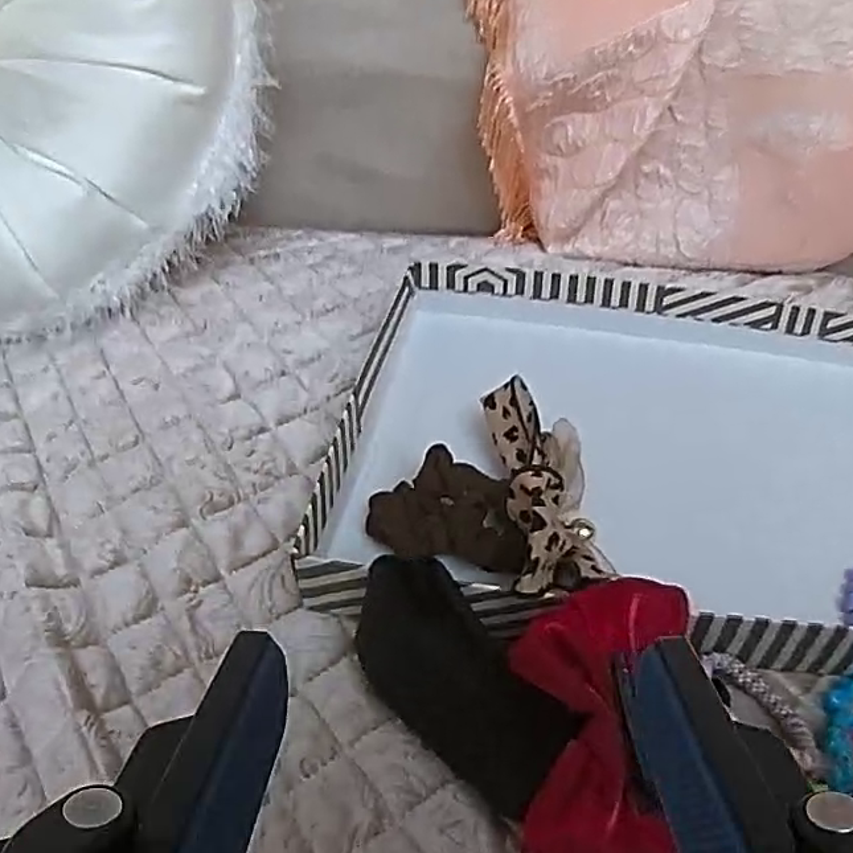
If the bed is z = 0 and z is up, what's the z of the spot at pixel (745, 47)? about 153 millimetres
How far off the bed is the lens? about 273 millimetres
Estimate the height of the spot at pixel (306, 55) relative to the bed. about 123 millimetres
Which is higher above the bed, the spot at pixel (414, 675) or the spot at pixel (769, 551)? the spot at pixel (414, 675)
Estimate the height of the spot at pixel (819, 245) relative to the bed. about 29 millimetres
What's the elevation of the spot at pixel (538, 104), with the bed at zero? about 106 millimetres
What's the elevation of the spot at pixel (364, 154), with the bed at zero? about 43 millimetres
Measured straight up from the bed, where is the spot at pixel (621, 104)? about 107 millimetres
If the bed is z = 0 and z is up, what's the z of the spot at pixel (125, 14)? about 190 millimetres
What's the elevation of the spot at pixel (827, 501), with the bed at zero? about 0 millimetres
